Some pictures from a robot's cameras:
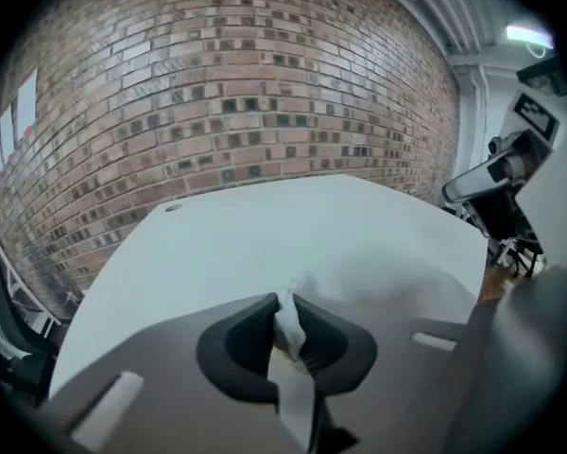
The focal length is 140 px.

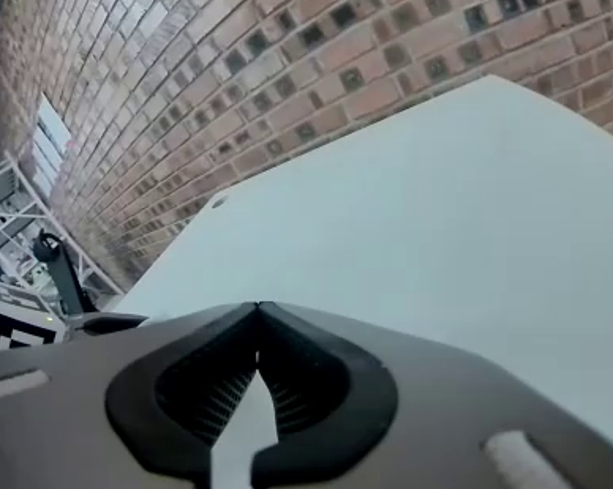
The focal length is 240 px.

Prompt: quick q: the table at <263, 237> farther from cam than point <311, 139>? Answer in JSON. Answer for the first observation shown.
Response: {"answer": false}

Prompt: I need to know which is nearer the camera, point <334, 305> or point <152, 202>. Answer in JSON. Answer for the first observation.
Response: {"answer": "point <334, 305>"}

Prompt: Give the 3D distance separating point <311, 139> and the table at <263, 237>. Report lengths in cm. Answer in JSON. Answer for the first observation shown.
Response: {"answer_cm": 49.4}

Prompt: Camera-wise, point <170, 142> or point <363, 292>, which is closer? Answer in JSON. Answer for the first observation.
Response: {"answer": "point <363, 292>"}

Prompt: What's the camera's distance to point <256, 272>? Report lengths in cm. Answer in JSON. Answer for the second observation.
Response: {"answer_cm": 32.4}

